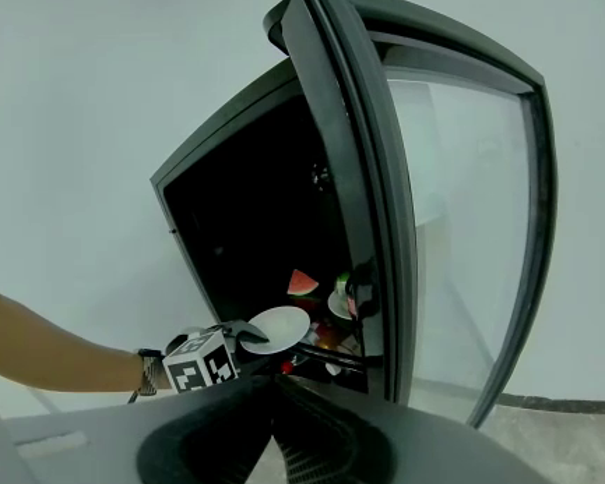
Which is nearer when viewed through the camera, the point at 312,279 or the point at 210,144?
the point at 210,144

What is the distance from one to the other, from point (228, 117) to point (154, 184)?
24.8cm

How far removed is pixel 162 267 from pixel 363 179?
668 mm

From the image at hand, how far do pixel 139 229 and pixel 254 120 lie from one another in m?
0.555

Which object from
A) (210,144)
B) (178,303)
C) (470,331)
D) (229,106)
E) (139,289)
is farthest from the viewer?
(178,303)

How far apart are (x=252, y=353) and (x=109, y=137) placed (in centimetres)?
72.2

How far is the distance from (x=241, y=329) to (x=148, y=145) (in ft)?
2.101

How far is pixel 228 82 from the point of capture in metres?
0.614

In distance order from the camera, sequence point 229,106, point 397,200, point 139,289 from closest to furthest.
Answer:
point 397,200, point 229,106, point 139,289

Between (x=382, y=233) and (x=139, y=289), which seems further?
(x=139, y=289)

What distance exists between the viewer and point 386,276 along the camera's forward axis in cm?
12.1

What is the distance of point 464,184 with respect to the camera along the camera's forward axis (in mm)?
221

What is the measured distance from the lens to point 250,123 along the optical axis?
198 millimetres

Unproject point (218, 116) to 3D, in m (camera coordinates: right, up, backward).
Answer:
(-0.088, 0.142, -0.211)

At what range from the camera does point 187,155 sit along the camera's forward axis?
26.4cm

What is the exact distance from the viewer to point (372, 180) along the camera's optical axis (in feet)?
0.351

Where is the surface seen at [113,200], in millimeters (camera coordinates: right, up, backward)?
(-531, 142, -474)

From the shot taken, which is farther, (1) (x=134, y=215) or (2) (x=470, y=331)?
(1) (x=134, y=215)

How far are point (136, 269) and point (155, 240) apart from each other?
4.28 inches

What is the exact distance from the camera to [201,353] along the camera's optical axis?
0.682 ft

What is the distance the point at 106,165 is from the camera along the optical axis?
45.8 centimetres

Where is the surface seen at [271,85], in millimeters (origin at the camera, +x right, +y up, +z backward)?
(-23, 139, -169)

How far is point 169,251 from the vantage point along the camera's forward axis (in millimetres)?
597
